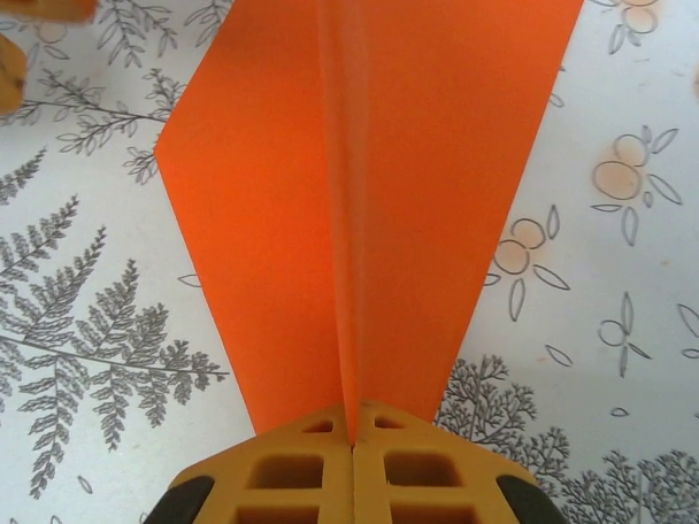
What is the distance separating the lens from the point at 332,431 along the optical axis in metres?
0.078

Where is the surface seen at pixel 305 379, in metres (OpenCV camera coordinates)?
(-0.011, 0.029, 0.113)

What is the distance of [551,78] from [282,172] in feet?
0.265

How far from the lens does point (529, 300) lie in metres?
0.117

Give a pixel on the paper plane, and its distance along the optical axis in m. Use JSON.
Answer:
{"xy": [362, 182], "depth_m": 0.121}

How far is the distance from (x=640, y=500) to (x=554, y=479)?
21mm

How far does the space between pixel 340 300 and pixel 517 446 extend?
0.056 meters

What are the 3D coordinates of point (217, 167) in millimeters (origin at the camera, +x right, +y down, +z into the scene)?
(-36, -26, 125)

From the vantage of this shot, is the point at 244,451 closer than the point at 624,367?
Yes

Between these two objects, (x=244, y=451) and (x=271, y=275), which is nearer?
(x=244, y=451)

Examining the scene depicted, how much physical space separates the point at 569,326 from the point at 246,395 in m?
0.084

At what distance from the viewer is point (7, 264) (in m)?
0.123

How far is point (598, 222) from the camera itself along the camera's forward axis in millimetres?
121

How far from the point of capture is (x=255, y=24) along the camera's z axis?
134 millimetres

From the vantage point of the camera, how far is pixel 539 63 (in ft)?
0.420

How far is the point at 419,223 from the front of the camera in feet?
0.390

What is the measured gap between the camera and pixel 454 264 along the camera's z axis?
118 millimetres
